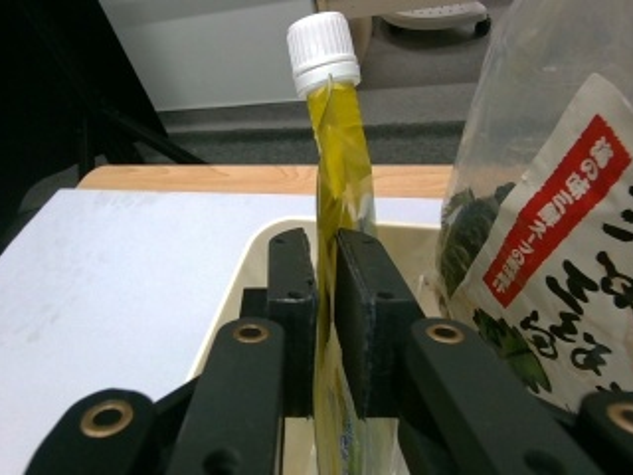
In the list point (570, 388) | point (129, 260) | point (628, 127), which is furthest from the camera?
point (129, 260)

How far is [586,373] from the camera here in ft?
0.426

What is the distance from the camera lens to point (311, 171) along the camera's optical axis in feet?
1.450

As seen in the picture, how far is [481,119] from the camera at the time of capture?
135 millimetres

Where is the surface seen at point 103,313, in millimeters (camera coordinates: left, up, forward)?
(183, -66, 356)

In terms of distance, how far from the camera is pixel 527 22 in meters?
0.109

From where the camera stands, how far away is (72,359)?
33.3cm

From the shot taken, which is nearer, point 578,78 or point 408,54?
point 578,78

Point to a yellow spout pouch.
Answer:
[343, 169]

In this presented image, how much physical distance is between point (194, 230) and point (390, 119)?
115.7 centimetres

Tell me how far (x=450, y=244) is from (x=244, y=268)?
113 millimetres

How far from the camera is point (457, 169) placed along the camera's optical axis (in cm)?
15.5

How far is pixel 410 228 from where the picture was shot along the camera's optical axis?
22.9 cm

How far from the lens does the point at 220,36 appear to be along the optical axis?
134.3 centimetres

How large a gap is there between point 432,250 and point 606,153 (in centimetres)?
13.7

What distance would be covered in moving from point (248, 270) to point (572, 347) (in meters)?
0.158

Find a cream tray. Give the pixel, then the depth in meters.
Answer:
(254, 260), 0.245 meters

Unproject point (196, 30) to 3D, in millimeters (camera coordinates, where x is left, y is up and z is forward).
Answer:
(381, 659, 1337)

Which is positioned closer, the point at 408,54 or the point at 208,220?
the point at 208,220
